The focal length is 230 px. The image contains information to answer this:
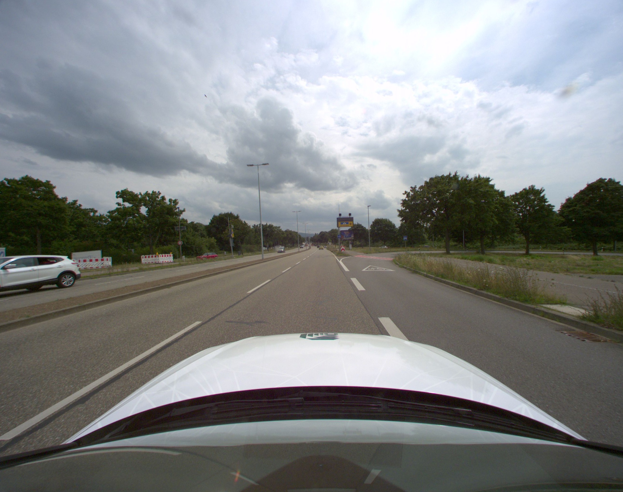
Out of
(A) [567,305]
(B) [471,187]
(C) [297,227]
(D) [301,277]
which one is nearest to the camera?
(A) [567,305]

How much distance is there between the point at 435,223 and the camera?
33.2 metres

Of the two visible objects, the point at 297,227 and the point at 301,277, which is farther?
the point at 297,227

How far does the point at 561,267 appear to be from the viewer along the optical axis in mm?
10359

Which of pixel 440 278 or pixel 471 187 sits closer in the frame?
pixel 440 278

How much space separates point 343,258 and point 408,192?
17810mm

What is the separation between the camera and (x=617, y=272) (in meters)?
8.81

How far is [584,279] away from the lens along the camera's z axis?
7.80 m

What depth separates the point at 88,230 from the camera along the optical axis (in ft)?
153

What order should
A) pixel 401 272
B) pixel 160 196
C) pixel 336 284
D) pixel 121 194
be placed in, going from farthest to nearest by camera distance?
pixel 160 196, pixel 121 194, pixel 401 272, pixel 336 284

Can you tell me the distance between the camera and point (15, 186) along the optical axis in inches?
1088

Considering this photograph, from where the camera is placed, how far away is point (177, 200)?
39315mm

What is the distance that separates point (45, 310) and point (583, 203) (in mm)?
65466

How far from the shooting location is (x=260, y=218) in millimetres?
24954

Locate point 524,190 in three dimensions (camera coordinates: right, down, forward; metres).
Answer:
(40.31, -10.32, 45.14)

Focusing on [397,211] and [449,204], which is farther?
[397,211]

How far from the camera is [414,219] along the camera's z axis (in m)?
36.3

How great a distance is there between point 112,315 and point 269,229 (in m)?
75.1

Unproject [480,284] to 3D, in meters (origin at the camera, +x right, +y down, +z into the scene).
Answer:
(5.14, 1.23, 7.26)

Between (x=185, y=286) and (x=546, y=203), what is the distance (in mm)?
59384

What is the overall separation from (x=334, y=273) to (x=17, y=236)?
54.3 m

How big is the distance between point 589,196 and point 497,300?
2227 inches

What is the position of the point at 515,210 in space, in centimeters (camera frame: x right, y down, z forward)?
(3530, -590, 4126)
